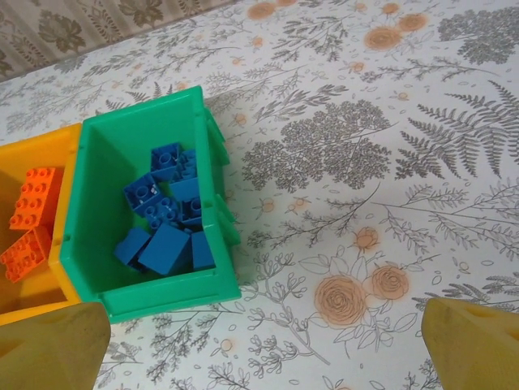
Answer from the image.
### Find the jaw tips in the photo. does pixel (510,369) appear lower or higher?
Lower

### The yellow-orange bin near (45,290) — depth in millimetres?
307

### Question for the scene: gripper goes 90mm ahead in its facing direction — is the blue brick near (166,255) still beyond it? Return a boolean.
True

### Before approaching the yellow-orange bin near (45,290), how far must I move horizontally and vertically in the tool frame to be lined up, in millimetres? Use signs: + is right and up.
[-212, -143]

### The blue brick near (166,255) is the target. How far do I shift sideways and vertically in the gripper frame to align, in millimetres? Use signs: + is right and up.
[-79, -84]

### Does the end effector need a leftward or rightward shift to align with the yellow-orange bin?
left

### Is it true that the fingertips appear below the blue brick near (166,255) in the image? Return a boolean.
True

